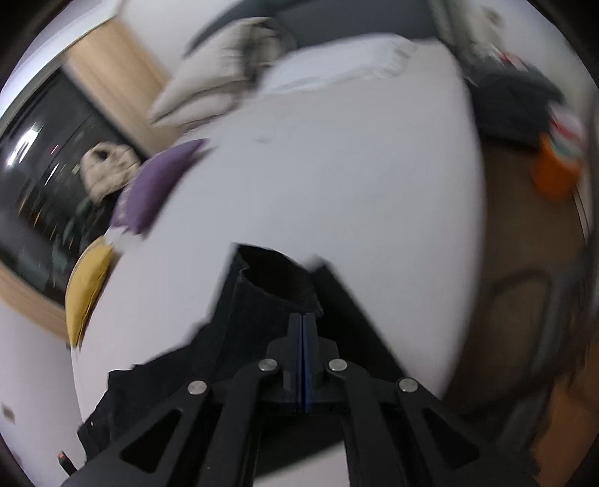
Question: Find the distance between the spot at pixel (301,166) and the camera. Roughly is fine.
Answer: 41 centimetres

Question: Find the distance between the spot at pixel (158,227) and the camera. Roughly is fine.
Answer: 59 centimetres

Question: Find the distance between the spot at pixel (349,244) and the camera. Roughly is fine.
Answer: 27 centimetres

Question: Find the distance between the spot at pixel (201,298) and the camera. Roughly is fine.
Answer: 34 centimetres

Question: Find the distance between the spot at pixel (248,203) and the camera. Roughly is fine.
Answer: 42 centimetres

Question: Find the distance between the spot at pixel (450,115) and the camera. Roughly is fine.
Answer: 32 centimetres

